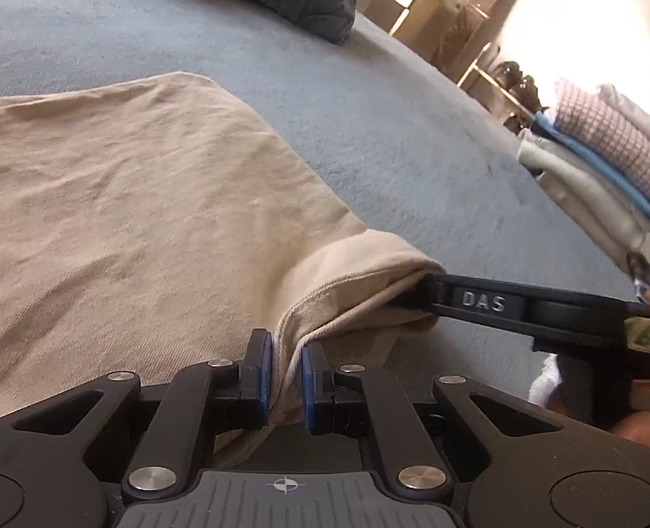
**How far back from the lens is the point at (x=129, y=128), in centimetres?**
22.5 cm.

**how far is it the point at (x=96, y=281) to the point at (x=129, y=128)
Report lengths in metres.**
0.107 m.

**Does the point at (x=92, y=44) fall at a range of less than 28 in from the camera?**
Yes.

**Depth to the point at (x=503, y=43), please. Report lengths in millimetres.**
1639 mm.

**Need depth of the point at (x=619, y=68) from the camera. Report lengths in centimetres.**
143.2 cm.

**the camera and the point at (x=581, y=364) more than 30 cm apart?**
No.

